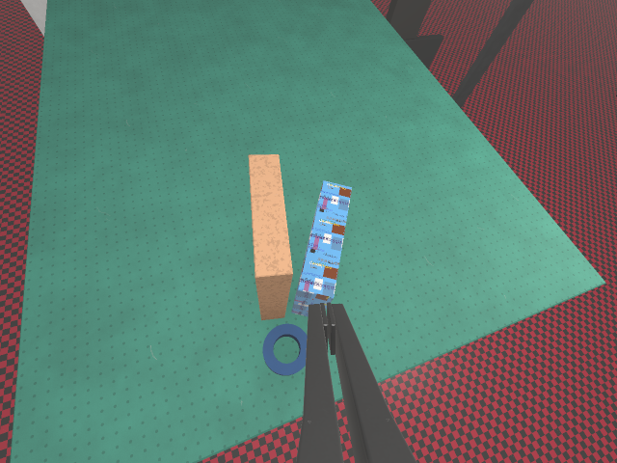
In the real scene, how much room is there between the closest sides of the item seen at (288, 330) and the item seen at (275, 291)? Around 1.1cm.
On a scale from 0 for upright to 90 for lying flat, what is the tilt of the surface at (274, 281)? Around 0°.
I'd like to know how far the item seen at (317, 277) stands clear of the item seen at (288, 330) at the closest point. Around 1.7cm.
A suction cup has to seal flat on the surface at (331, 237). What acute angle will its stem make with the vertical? Around 0°.
